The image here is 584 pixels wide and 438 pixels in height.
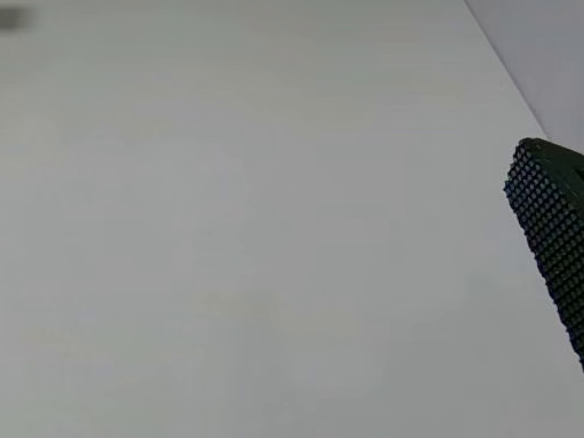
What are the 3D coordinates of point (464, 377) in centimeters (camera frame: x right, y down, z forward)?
(7.7, 7.2, 35.8)

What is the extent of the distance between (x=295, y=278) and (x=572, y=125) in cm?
23.3

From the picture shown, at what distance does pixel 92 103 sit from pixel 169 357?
0.715 feet

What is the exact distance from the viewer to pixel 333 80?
0.544m

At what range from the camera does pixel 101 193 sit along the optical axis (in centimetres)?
40.6

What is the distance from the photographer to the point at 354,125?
505 mm

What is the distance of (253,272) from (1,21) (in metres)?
0.315

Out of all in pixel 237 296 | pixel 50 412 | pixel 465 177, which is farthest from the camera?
pixel 465 177

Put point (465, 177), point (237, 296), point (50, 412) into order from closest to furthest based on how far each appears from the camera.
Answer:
point (50, 412) → point (237, 296) → point (465, 177)

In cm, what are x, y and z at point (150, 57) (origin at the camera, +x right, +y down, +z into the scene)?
(-10.4, -11.8, 53.2)

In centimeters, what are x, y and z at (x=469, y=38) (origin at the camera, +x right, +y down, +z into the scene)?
(13.8, -14.5, 61.9)

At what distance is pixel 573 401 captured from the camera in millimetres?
361

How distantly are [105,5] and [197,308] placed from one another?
333 mm

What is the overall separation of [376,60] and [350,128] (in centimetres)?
9.9

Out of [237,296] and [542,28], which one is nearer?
[237,296]

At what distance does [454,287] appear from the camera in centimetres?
40.5

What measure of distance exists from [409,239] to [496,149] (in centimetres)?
12.0

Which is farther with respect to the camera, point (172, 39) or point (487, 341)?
point (172, 39)

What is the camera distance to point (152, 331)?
1.099ft

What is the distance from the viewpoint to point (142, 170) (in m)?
0.431

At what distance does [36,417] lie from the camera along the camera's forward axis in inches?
11.00

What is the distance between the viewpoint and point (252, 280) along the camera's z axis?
378 millimetres
